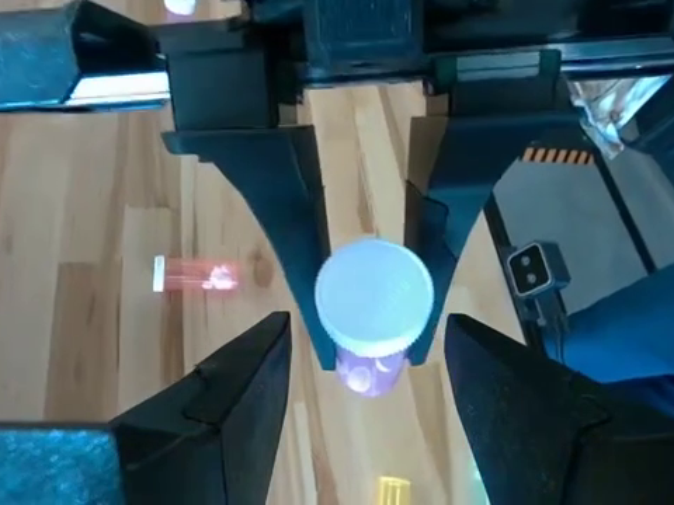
Euclidean distance to the white cap seen at column 375, row 281 from fingertips: 0.7 in
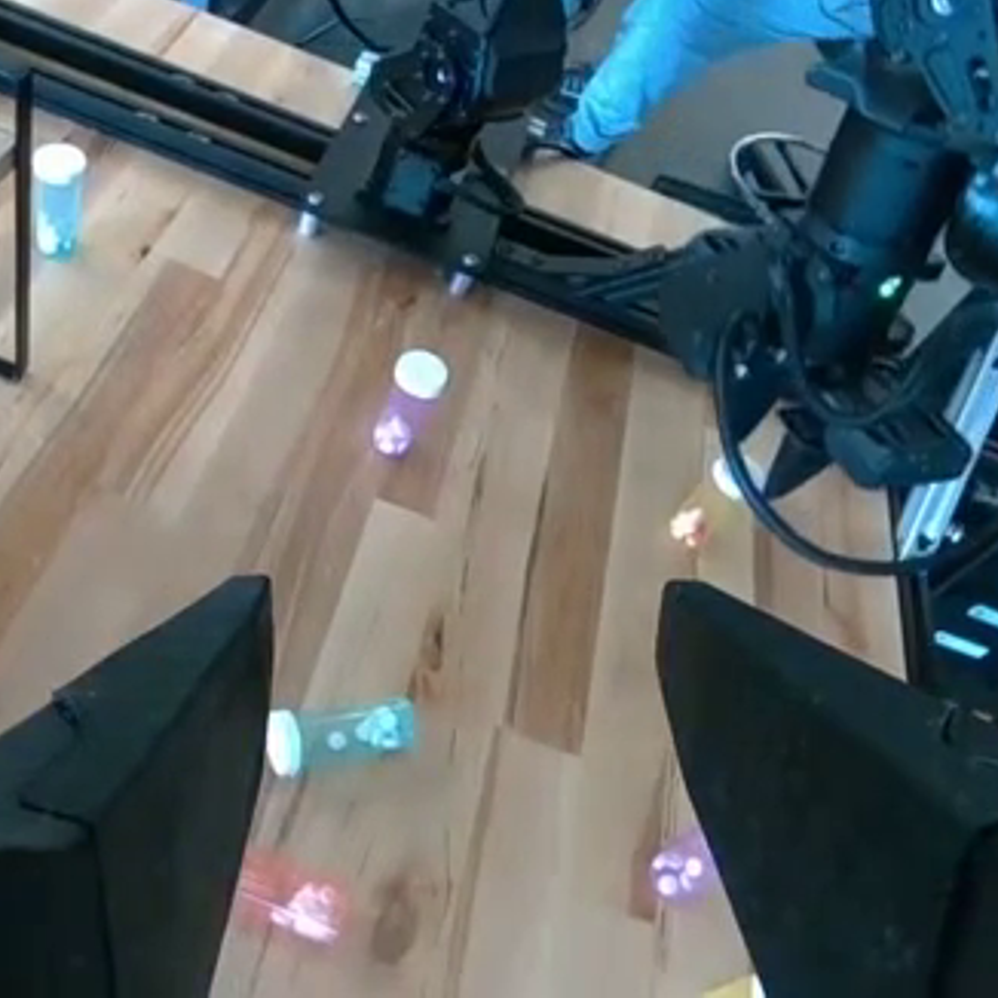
Euclidean distance to the white cap seen at column 420, row 368 from fingertips: 15.9 in
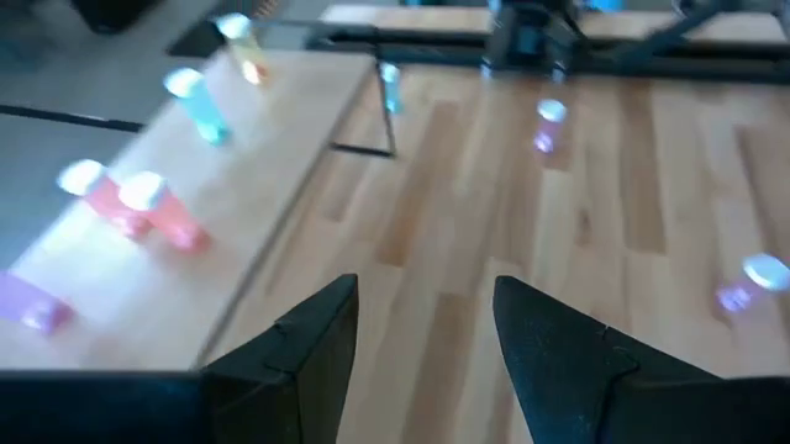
Euclidean distance to the pink bottle seen at column 146, row 195 from fingertips: 9.0 in
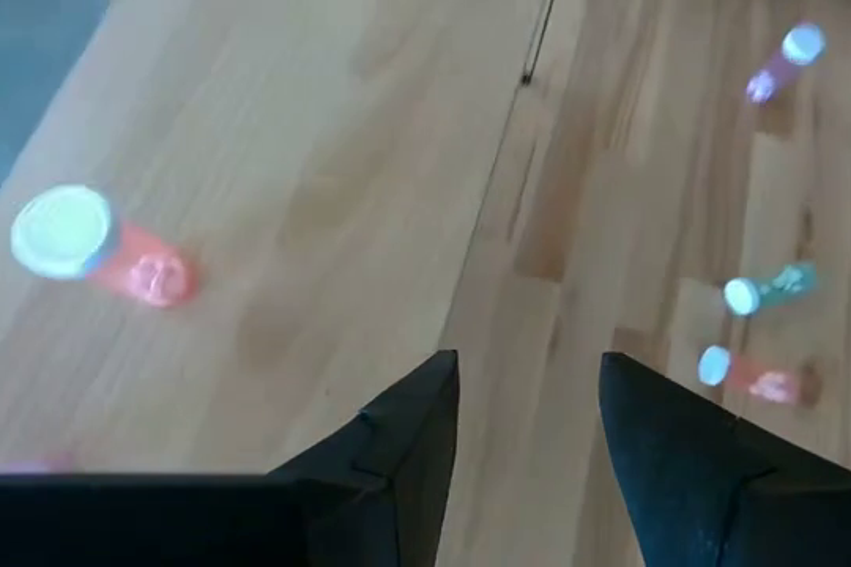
Euclidean distance to the pink bottle seen at column 728, row 369 from fingertips: 12.3 in
